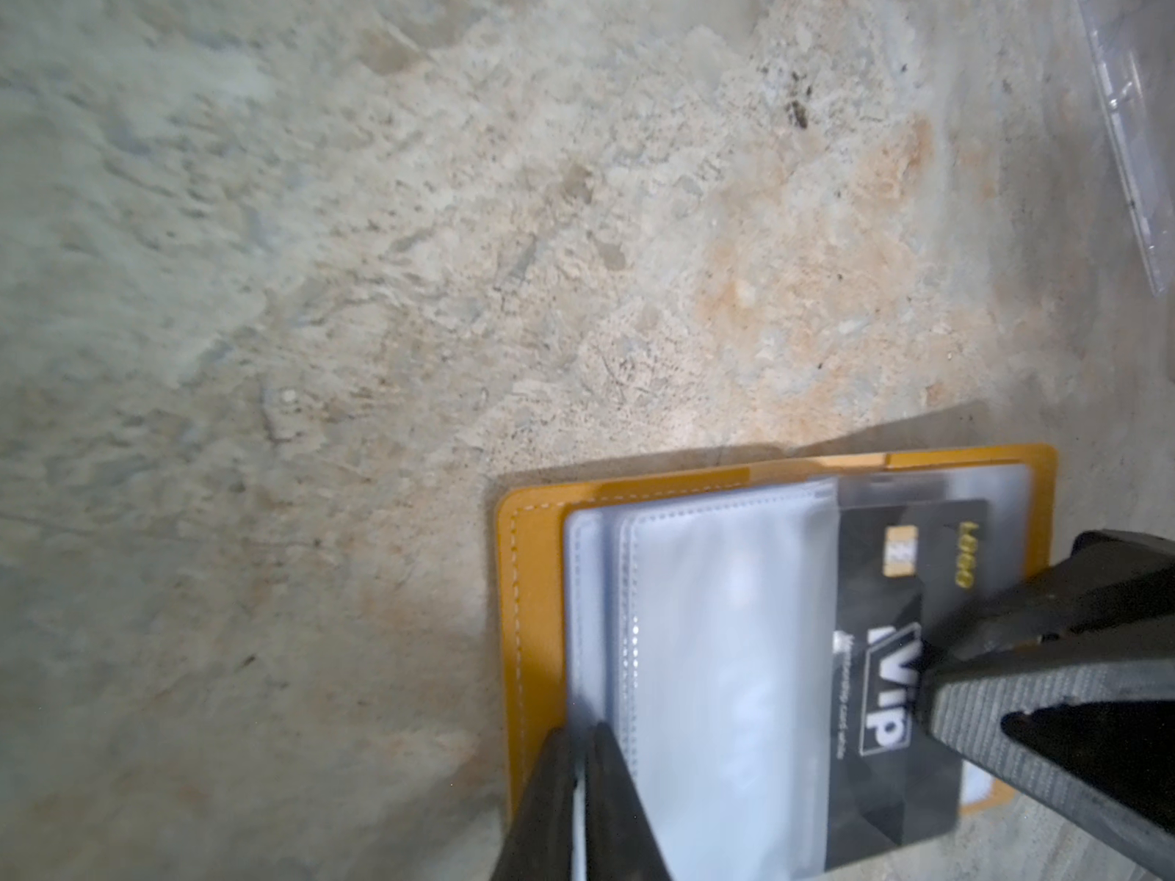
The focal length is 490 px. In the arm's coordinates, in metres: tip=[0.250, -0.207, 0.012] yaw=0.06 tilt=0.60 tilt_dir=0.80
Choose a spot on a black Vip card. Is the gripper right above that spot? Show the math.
Black Vip card: at (882, 581)
Going straight down, the gripper lands at: (578, 736)
Gap right in the picture ≈ 0.074 m
Gap up in the picture ≈ 0.022 m
Picture right, in the arm's axes = (cos(yaw), sin(yaw)) = (cos(0.06), sin(0.06)) = (0.998, 0.060)
Picture up, in the arm's axes = (-sin(yaw), cos(yaw)) = (-0.060, 0.998)
Move = gap right × picture right + gap up × picture up = 0.074 × (0.998, 0.060) + 0.022 × (-0.060, 0.998) = (0.073, 0.026) m
Goal = tip + move = (0.250, -0.207) + (0.073, 0.026) = (0.323, -0.181) m
Length of the move = √(0.073² + 0.026²) = 0.077 m
Lined up (within 0.02 m)? 0.077 ≥ 0.02, so no
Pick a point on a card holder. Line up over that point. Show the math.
Card holder: at (538, 595)
Going straight down, the gripper lands at: (578, 736)
Gap right in the picture ≈ -0.009 m
Gap up in the picture ≈ 0.029 m
Picture right, in the arm's axes = (cos(yaw), sin(yaw)) = (cos(0.06), sin(0.06)) = (0.998, 0.060)
Picture up, in the arm's axes = (-sin(yaw), cos(yaw)) = (-0.060, 0.998)
Move = gap right × picture right + gap up × picture up = -0.009 × (0.998, 0.060) + 0.029 × (-0.060, 0.998) = (-0.011, 0.028) m
Goal = tip + move = (0.250, -0.207) + (-0.011, 0.028) = (0.239, -0.179) m
Length of the move = √((-0.011)² + 0.028²) = 0.030 m
Lined up to begin with (within 0.02 m)? 0.030 ≥ 0.02, so no
